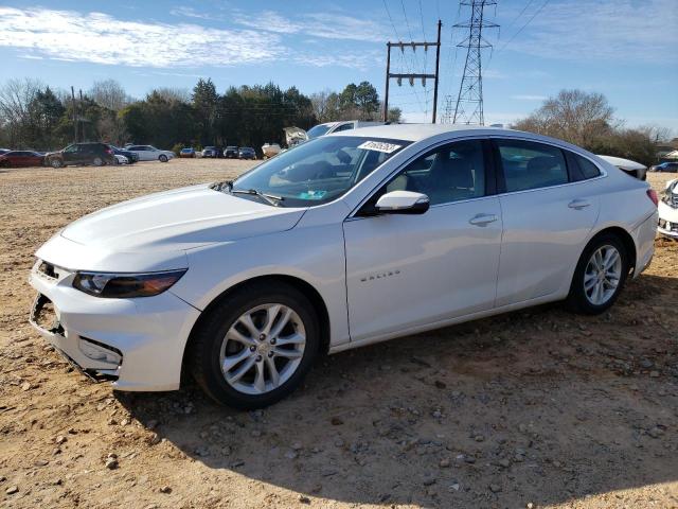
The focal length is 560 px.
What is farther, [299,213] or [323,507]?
[299,213]

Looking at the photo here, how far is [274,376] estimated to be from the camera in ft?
10.8

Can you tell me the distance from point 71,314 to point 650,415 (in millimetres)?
3309

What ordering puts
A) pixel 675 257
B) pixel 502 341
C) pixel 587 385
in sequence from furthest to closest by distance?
pixel 675 257 → pixel 502 341 → pixel 587 385

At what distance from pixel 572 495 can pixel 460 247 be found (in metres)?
1.68

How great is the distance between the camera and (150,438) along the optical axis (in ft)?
9.84

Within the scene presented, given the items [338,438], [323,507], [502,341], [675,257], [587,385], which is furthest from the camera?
[675,257]

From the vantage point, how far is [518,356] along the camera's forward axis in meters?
4.09

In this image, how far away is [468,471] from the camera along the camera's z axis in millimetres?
2756

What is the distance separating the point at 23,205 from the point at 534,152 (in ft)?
37.4

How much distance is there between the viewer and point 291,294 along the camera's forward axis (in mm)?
3203

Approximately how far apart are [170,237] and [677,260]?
256 inches

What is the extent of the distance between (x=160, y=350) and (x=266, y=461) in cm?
78

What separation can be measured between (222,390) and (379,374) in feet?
3.76

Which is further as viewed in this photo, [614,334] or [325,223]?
[614,334]

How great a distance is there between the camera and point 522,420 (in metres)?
3.22

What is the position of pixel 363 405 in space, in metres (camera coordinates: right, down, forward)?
(0.15, 0.91, 3.39)

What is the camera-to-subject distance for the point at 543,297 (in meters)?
4.45

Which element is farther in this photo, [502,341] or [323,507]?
[502,341]

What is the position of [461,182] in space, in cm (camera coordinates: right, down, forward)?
(86, -51, 397)

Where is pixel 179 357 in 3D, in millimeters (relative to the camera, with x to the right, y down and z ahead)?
(-838, 543, 2949)

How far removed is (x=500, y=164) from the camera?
4160 mm

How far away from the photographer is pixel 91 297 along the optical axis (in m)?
2.91
